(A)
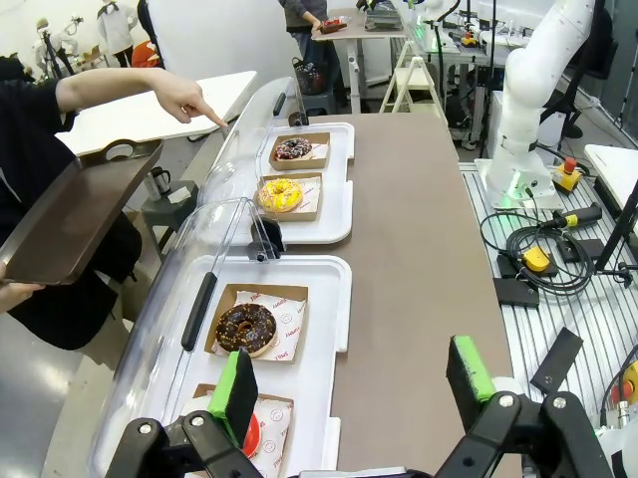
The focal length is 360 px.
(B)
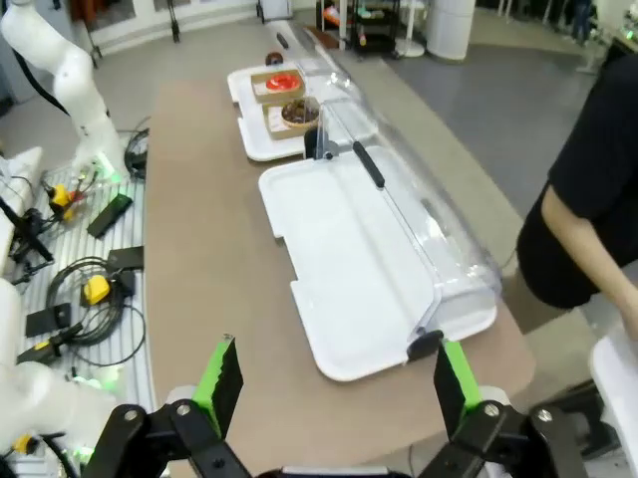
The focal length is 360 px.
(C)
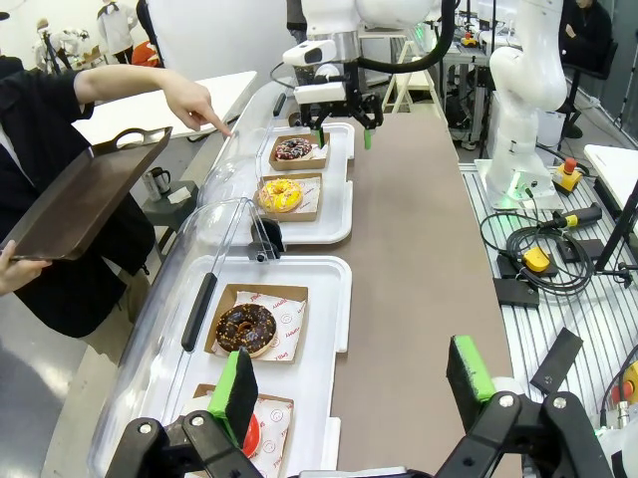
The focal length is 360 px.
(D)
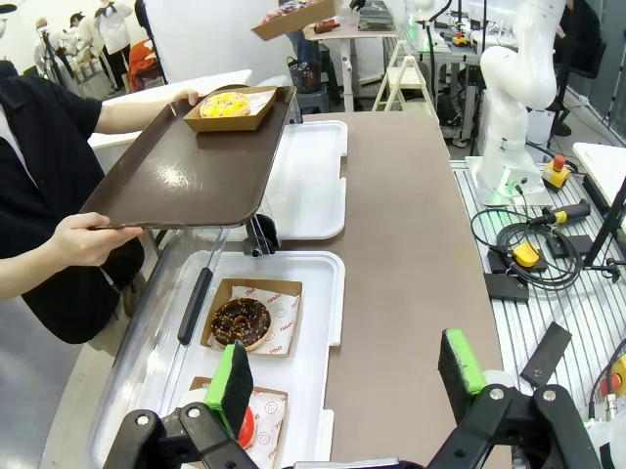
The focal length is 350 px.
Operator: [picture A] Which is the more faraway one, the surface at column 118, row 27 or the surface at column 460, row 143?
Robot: surface at column 118, row 27
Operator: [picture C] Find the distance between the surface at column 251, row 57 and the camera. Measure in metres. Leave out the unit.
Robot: 2.12
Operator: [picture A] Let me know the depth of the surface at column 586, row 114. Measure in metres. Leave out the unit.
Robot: 2.75
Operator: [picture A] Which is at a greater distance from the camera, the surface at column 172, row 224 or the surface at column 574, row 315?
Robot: surface at column 172, row 224
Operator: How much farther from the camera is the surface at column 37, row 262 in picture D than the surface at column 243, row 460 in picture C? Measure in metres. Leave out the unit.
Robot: 0.31
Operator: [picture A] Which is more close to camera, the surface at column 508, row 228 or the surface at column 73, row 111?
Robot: surface at column 73, row 111
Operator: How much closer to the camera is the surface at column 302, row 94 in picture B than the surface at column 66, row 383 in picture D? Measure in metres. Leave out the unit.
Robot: 0.53
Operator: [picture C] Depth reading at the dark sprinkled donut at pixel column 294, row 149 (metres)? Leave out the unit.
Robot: 0.86
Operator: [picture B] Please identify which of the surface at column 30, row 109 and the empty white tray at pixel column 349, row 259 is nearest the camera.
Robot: empty white tray at pixel column 349, row 259
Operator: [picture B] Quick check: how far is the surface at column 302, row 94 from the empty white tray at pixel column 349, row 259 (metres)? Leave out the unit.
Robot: 0.55
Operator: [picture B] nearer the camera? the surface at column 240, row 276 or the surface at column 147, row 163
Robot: surface at column 240, row 276
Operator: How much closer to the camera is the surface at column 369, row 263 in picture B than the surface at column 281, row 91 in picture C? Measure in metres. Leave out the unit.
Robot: 0.14
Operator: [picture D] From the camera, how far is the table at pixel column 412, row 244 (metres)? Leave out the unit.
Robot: 0.64
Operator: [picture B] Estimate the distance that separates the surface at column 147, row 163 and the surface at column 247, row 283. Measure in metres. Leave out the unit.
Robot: 0.45
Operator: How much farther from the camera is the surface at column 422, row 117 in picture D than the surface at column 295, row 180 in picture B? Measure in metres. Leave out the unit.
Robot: 0.25
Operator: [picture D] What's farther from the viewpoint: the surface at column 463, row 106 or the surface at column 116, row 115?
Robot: surface at column 463, row 106
